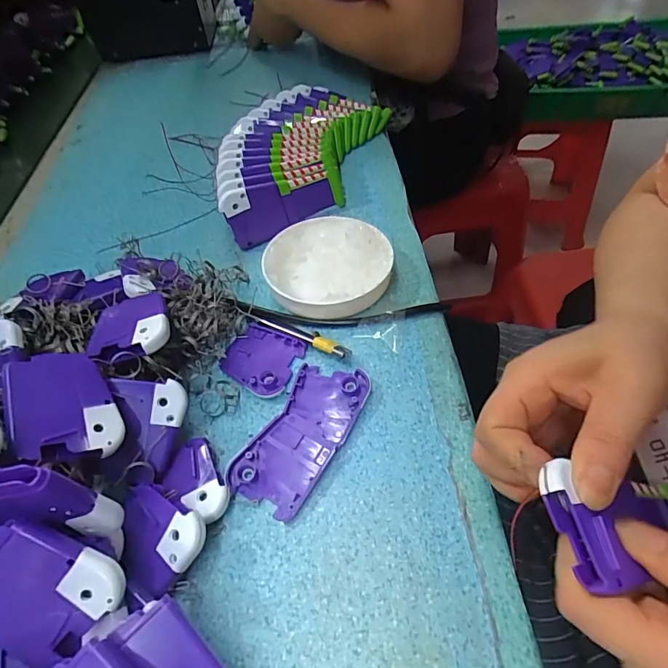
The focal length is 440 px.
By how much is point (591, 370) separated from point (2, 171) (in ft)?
2.394

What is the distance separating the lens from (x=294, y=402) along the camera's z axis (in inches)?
12.17

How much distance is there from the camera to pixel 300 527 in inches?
10.34

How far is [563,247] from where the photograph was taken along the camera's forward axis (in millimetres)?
1420

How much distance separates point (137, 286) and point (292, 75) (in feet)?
1.617

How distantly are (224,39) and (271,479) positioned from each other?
809mm

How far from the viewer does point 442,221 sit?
0.896 metres

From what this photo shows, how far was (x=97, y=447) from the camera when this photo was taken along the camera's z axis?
236 mm

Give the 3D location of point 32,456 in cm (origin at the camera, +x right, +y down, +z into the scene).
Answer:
(-14.9, 6.0, 21.7)

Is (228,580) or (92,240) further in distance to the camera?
(92,240)

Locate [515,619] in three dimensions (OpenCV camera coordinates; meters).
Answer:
(0.093, 0.146, 0.225)

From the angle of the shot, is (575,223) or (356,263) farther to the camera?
(575,223)

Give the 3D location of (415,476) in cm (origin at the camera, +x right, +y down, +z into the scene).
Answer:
(5.1, 8.9, 27.5)

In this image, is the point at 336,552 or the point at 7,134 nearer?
the point at 336,552

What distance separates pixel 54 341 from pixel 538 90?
43.49 inches

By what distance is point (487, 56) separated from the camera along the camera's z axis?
2.230ft

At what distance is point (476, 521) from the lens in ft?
0.838

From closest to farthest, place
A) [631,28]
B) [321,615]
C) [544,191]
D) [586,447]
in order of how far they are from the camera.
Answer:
[586,447] → [321,615] → [631,28] → [544,191]

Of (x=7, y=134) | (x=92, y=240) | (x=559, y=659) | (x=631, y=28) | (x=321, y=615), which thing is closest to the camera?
(x=321, y=615)

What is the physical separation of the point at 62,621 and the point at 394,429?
20.1 cm

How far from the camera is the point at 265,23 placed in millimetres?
646

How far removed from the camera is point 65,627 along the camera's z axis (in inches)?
7.78

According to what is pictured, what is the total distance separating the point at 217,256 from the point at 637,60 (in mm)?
1198
